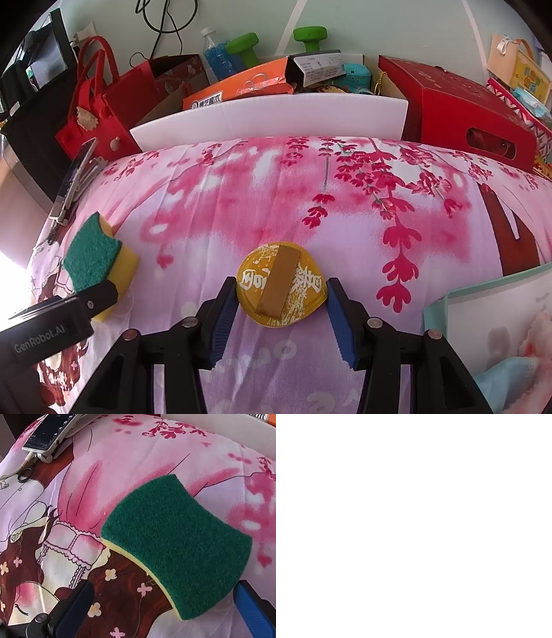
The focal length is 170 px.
### Compute the depth of the stand at x=86, y=417 in camera coordinates.
approximately 24.1 cm

### In terms of depth, which comes first from the camera: the point at x=172, y=582 or the point at x=160, y=511?
the point at x=172, y=582

### Work out how far the point at x=44, y=423 is from the camera's viewpoint.
approximately 20.9 cm

### From the stand at x=86, y=417, how far is the point at x=172, y=582?
approximately 27.9 cm

### Give me the depth of the point at x=247, y=528.
approximately 13.8 cm

### What's the depth of the point at x=187, y=545 in this frame?
approximately 10.9 cm

### What is the depth value of the point at x=249, y=422?
approximately 17.8 cm

